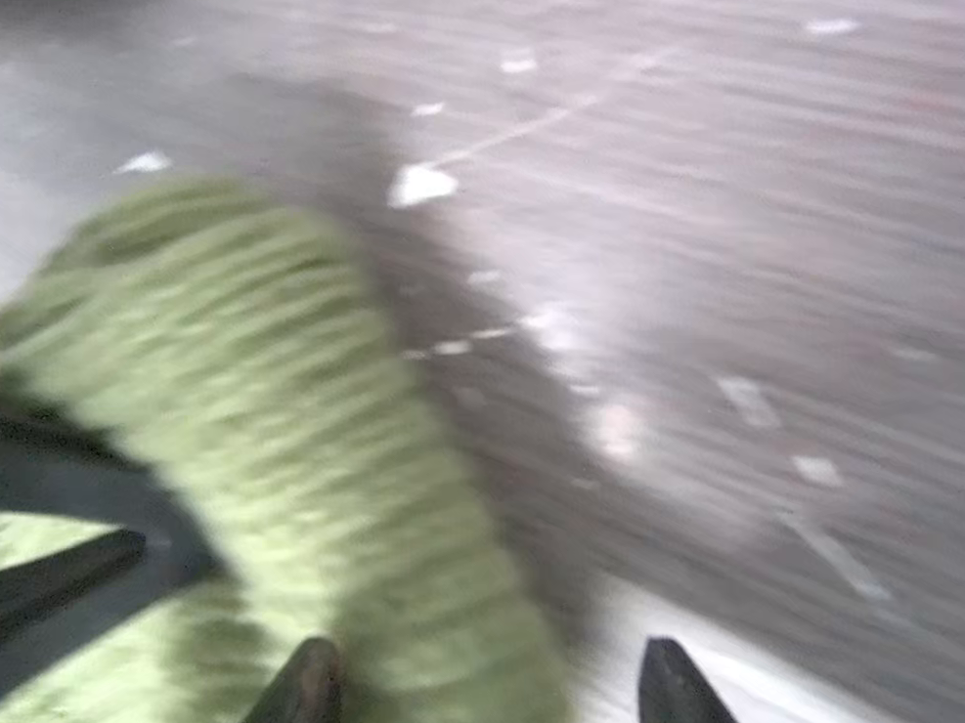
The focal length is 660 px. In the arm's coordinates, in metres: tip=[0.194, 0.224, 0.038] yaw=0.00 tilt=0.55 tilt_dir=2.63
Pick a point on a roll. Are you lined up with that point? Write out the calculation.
Roll: at (288, 434)
Where the gripper would land: (590, 559)
Gap right in the picture ≈ -0.036 m
Gap up in the picture ≈ 0.028 m
Picture right, in the arm's axes = (cos(yaw), sin(yaw)) = (cos(0.00), sin(0.00)) = (1.000, 0.000)
Picture up, in the arm's axes = (-sin(yaw), cos(yaw)) = (0.000, 1.000)
Move = gap right · picture right + gap up · picture up = -0.036 · (1.000, 0.000) + 0.028 · (0.000, 1.000) = (-0.036, 0.028) m
New position = tip + move = (0.194, 0.224) + (-0.036, 0.028) = (0.158, 0.252) m
Distance to move = √((-0.036)² + 0.028²) = 0.046 m
Lined up (within 0.02 m)? 0.046 ≥ 0.02, so no
